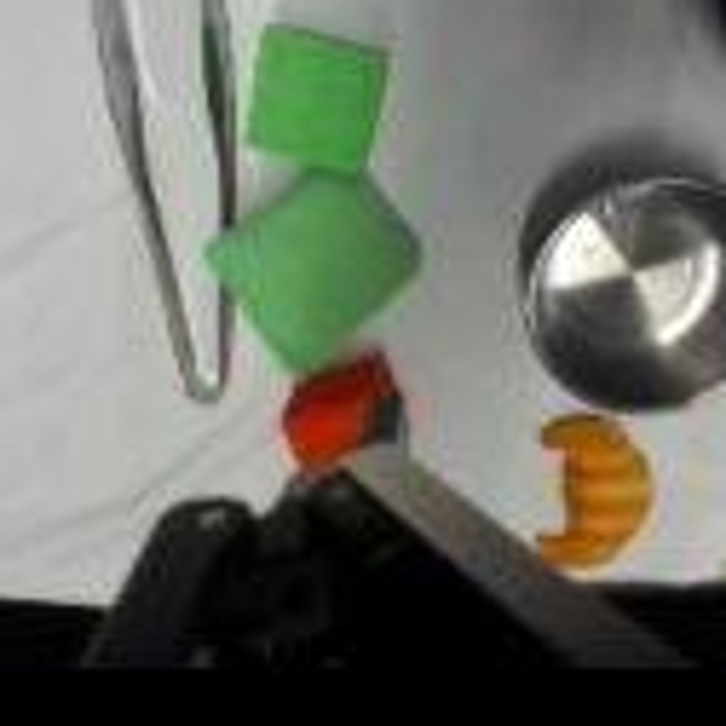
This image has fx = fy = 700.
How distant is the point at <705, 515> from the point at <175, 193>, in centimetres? 38.7
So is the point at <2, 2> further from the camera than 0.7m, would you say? no
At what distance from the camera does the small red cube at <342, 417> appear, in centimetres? 38.8
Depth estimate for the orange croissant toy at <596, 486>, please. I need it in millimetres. 419
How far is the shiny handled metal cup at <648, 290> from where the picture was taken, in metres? 0.386
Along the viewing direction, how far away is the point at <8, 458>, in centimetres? 47.8
